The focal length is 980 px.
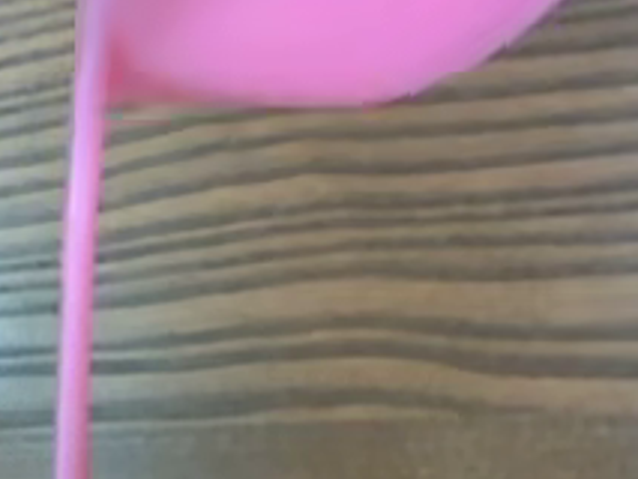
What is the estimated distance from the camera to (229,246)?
0.856 feet

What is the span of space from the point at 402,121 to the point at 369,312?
54 mm

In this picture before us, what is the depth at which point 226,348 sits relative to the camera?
277mm

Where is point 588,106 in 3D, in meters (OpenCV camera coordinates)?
(0.057, -0.029, 0.239)

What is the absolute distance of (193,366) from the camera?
0.281 metres

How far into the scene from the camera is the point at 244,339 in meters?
0.275

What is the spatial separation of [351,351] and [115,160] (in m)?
0.083

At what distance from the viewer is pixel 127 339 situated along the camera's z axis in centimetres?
27.8

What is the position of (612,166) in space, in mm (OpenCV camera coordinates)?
(64, -16, 245)

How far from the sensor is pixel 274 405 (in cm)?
28.6

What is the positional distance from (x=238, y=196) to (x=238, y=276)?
2.4 cm

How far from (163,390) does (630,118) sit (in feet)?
0.458

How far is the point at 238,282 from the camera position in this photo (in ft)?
0.873

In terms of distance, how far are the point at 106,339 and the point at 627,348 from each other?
13.6 centimetres

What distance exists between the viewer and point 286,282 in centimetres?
26.5

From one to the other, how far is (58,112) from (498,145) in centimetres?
10.6

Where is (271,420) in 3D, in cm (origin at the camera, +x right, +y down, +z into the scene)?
(-1.4, 5.3, 28.9)

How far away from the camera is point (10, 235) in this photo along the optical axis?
26.3cm
